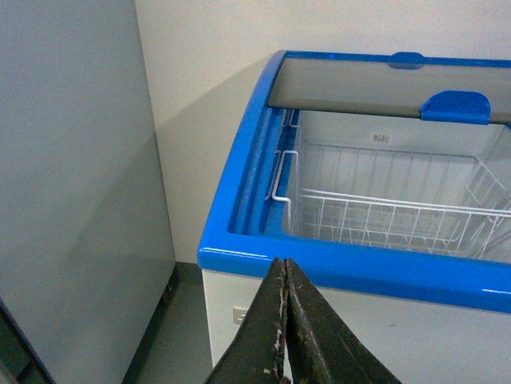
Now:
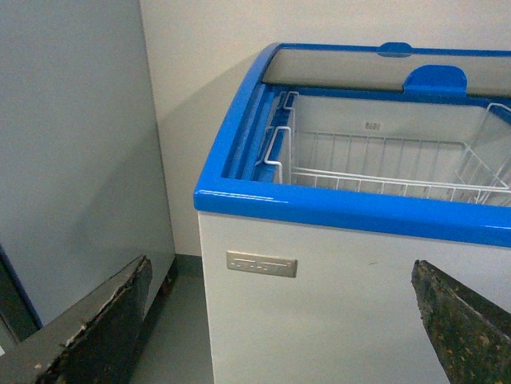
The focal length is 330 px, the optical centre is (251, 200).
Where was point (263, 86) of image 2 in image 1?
[269, 110]
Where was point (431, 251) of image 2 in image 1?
[456, 318]
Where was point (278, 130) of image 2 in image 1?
[286, 155]
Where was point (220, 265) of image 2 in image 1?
[226, 320]
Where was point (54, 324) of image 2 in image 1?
on the gripper
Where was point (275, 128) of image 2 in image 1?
[282, 152]
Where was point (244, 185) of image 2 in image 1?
[252, 242]
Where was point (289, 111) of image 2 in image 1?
[295, 130]
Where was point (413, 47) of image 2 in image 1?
[425, 56]
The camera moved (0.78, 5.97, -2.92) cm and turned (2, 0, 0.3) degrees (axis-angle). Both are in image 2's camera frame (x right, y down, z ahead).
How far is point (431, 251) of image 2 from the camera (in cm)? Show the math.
Same point in image 1: (456, 318)
Lens distortion: small
Without the rotation = (456, 318) rotated by (-2, 0, -0.3) degrees = (459, 330)
Shift in y = 330 - 251 = 79 px
Pixels from centre = 330 - 200 = 130 px
Depth = (focal length * move down - pixels from centre * move ahead) / shift = (330 * 5.97 - 130 * (-2.92)) / 79 = (1970.1 - (-379.6)) / 79 = 2349.7 / 79 = 29.7 cm
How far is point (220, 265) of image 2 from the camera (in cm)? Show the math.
Same point in image 1: (226, 320)
Lens distortion: small
Without the rotation = (226, 320) rotated by (-2, 0, -0.3) degrees = (226, 333)
Shift in y = 333 - 265 = 68 px
Pixels from centre = 333 - 200 = 133 px
Depth = (focal length * move down - pixels from centre * move ahead) / shift = (330 * 5.97 - 133 * (-2.92)) / 68 = (1970.1 - (-388.36)) / 68 = 2358.46 / 68 = 34.7 cm
